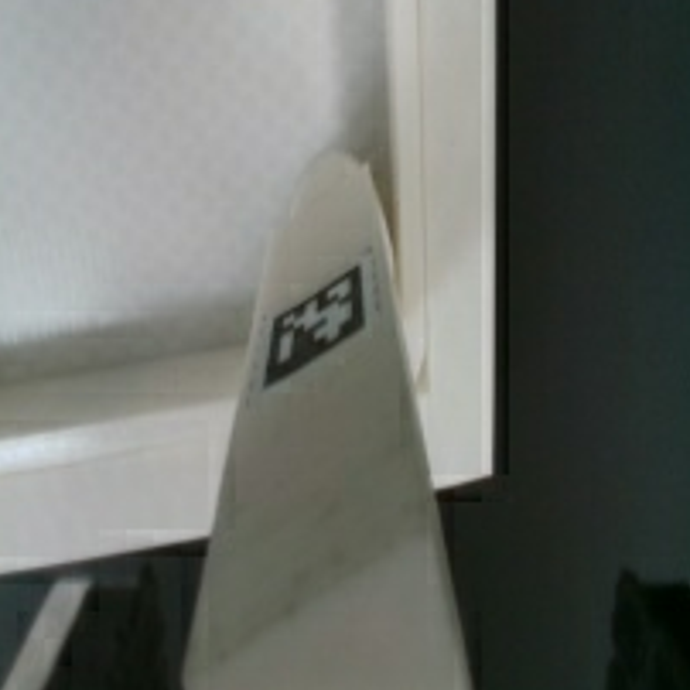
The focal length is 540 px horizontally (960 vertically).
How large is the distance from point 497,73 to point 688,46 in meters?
0.064

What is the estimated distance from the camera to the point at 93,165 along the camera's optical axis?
6.99 inches

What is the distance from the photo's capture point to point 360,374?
0.087 metres

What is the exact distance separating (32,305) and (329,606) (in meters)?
0.166

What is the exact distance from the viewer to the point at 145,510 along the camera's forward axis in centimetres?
17.7

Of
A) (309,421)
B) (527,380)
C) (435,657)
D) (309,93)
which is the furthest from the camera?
(527,380)

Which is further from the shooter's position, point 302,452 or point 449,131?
point 449,131

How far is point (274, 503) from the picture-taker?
0.244 ft

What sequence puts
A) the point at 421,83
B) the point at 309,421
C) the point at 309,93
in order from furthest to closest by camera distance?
the point at 309,93 > the point at 421,83 > the point at 309,421

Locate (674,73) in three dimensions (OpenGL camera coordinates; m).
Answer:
(0.110, 0.051, -0.179)

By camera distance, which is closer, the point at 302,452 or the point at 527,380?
the point at 302,452

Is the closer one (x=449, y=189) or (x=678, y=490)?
(x=449, y=189)

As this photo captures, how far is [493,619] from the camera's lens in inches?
8.90

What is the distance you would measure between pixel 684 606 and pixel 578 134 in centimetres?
12.7

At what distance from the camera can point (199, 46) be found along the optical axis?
0.171 m

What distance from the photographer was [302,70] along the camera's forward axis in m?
0.173

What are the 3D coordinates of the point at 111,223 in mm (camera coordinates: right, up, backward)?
(-78, 23, -182)

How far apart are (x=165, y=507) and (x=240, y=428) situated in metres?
0.097

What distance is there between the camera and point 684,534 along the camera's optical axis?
220 mm

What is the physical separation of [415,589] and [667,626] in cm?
3.9

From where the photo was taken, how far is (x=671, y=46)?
0.582 feet

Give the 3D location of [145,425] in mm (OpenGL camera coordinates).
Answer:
(-64, -14, -173)

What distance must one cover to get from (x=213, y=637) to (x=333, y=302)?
55 millimetres
